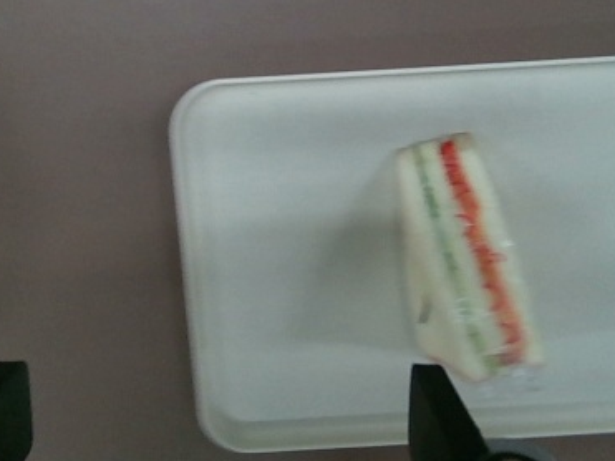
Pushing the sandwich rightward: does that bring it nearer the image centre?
no
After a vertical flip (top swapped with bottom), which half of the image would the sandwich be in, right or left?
right
